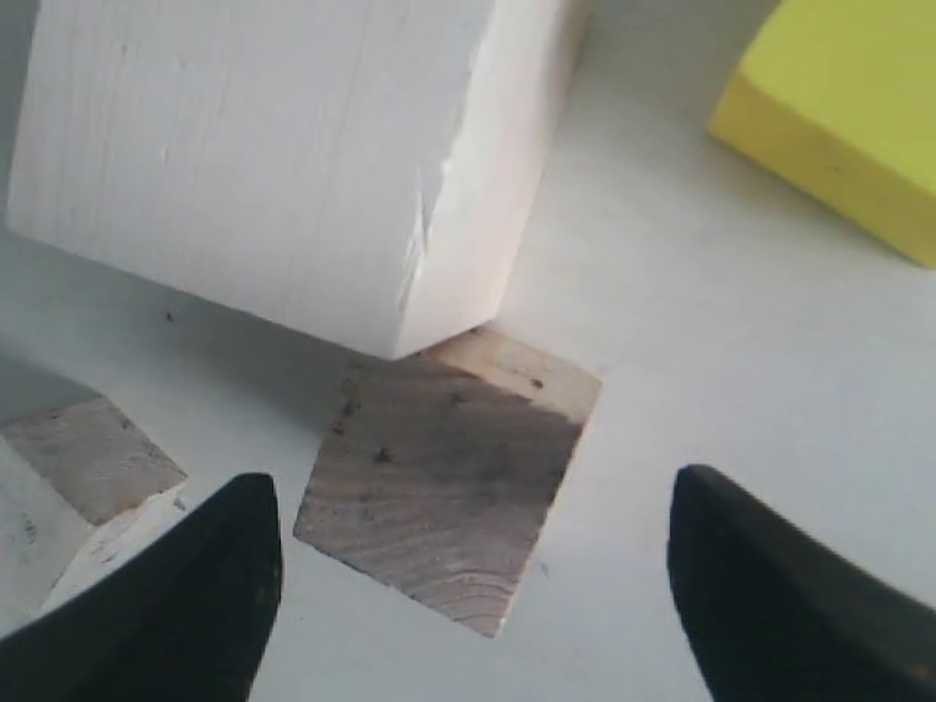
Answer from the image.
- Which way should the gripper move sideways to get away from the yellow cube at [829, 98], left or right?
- left
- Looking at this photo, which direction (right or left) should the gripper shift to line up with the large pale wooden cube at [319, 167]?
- left
